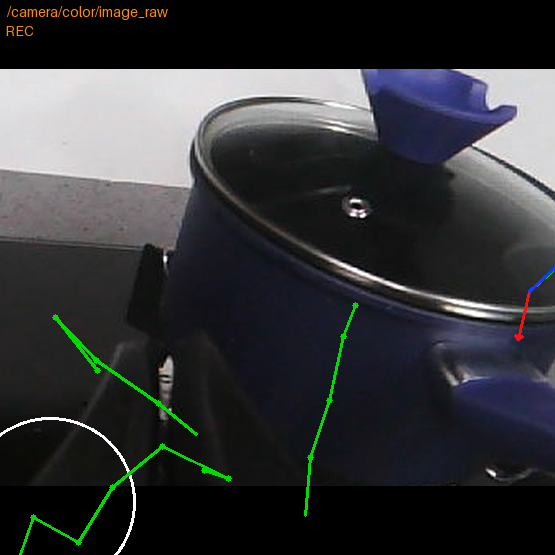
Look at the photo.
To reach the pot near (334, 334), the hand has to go right.
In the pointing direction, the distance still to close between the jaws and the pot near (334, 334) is 5.4 inches.
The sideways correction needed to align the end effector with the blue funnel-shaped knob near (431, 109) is 3.7 inches to the right.
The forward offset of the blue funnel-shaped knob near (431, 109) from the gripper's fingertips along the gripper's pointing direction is 7.0 inches.
